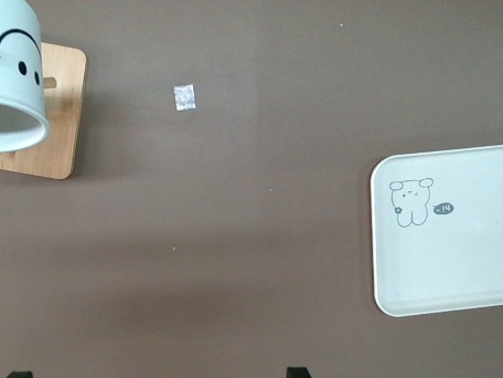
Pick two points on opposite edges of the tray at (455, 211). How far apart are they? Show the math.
True span ≈ 21.9 cm
Edges: (450, 150), (465, 307)
Span in the image = √((465 − 450)² + (307 − 150)²) = 158 px
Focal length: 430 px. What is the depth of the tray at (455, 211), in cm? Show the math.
Depth = focal length × true span ÷ span in the image = 430 × 21.9 ÷ 158 = 59.6 cm
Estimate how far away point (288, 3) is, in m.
0.530
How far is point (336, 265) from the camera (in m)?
0.577
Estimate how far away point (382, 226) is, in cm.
57.0
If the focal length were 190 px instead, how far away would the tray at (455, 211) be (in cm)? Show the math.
Depth = focal length × true span ÷ span in the image = 190 × 21.9 ÷ 158 = 26.3 cm
